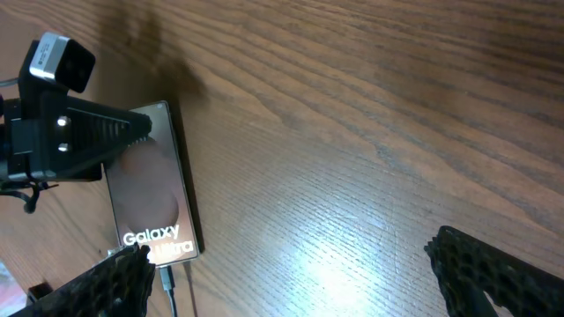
[request] Which side would I find the brownish-grey smartphone seen at (144, 173) on relative to my fingers, left or right?
A. right
B. left
[reply] B. left
[request] Robot, how far forward along the tool axis is the brownish-grey smartphone seen at (144, 173) from your fingertips?
A. 38.1 cm
B. 8.5 cm
C. 18.0 cm
D. 81.0 cm
[reply] C. 18.0 cm
